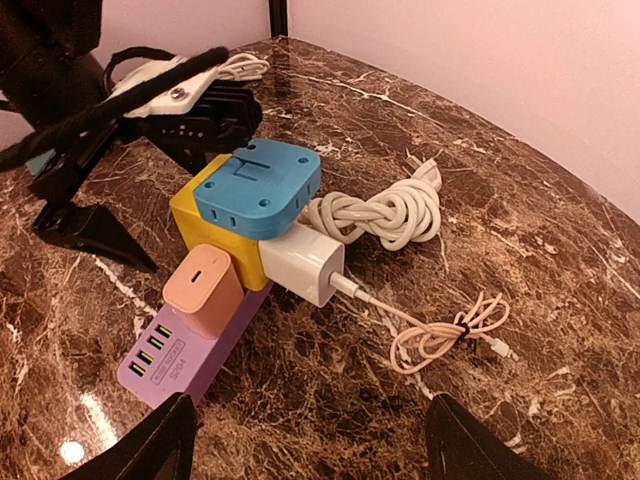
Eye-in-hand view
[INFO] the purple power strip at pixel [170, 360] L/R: left
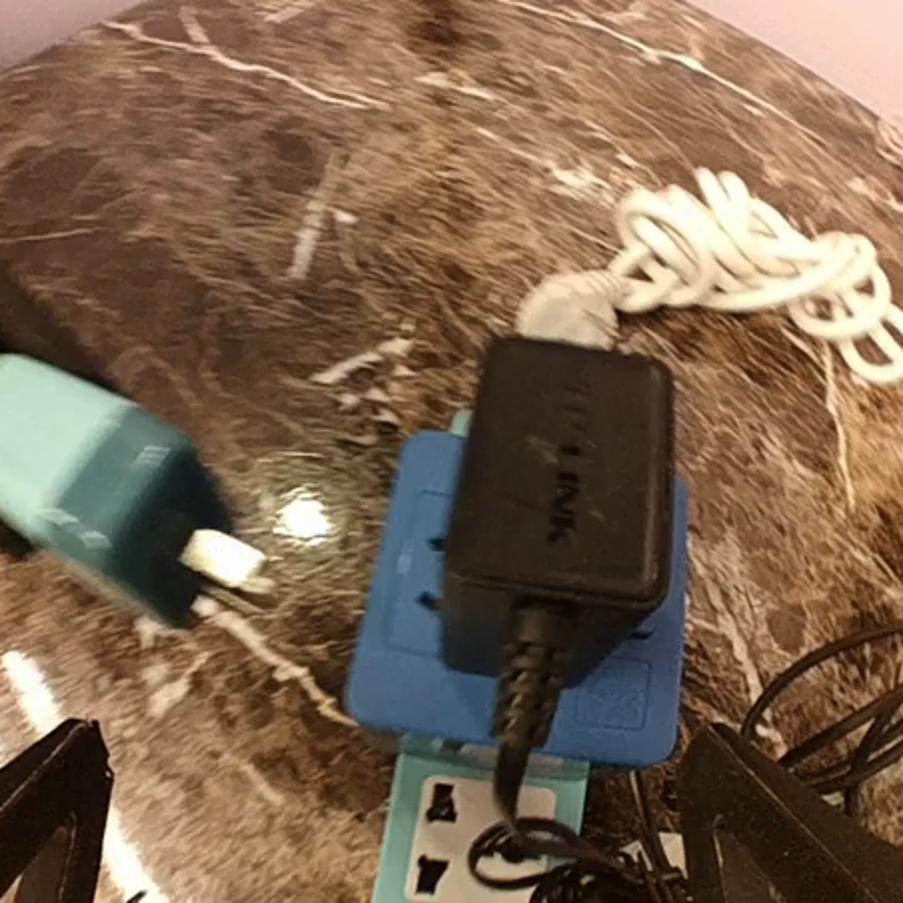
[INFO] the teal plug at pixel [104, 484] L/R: left
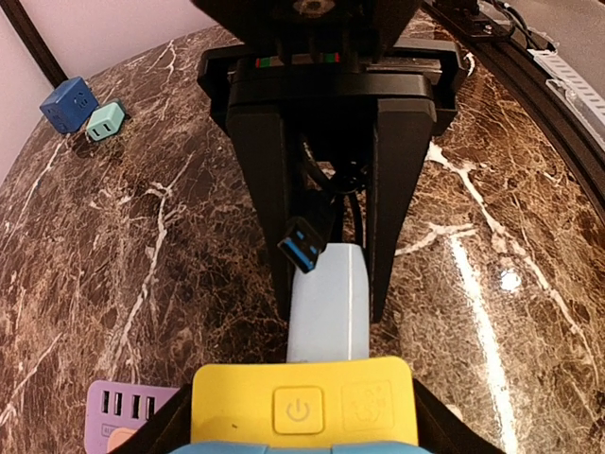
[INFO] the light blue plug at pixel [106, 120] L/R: left
